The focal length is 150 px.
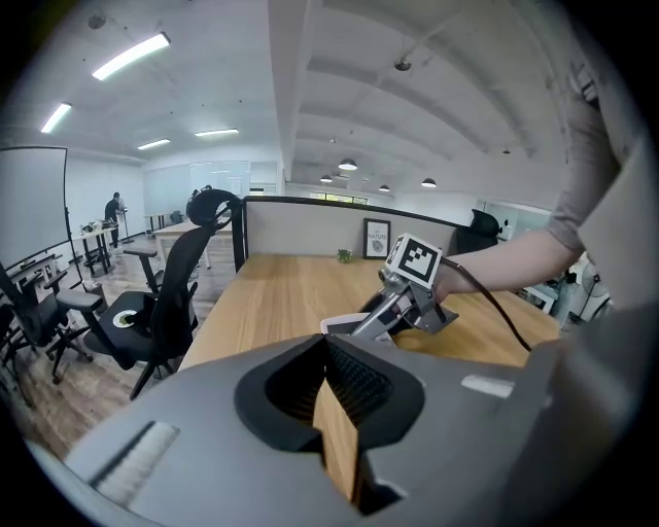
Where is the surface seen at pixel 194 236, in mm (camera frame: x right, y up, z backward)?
(-466, 89, -449)

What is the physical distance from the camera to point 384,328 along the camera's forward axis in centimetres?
21.4

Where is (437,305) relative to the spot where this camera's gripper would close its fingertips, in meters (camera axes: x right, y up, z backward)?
(0.175, -0.019, -0.109)

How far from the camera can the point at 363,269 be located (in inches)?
24.92

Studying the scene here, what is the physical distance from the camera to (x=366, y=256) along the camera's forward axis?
30.07 inches

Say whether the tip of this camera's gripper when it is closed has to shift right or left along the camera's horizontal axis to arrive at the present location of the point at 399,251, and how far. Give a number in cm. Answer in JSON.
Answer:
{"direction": "right", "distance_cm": 9.8}

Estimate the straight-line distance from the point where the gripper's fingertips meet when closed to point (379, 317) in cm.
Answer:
13.1

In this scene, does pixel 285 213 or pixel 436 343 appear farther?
pixel 285 213

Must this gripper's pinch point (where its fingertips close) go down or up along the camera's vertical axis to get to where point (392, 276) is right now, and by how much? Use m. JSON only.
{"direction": "up", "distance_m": 0.028}

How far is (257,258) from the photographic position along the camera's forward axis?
622 mm

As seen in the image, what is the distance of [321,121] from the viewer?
12.075ft

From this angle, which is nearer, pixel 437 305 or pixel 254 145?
pixel 437 305

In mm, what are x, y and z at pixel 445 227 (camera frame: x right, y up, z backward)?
(817, 228, -895)

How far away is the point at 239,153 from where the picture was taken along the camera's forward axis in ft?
13.15

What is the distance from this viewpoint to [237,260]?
31.20 inches

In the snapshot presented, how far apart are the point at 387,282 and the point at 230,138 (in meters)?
6.15

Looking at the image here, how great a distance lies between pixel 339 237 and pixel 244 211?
0.46 m

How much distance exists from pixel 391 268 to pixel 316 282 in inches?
11.95

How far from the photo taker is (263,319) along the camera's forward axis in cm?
29.9

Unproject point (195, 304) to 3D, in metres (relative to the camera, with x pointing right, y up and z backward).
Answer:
(-1.426, -0.470, -1.366)

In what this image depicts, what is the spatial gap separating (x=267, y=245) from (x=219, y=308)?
430 mm

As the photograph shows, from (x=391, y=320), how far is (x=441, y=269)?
0.12m

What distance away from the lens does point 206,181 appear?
13.154ft

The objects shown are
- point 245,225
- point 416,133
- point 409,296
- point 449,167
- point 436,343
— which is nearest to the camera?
point 409,296

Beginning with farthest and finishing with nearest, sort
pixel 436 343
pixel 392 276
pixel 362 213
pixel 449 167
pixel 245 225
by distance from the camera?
pixel 449 167
pixel 362 213
pixel 245 225
pixel 436 343
pixel 392 276

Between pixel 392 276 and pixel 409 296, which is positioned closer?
pixel 409 296

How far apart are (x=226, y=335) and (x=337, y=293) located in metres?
0.29
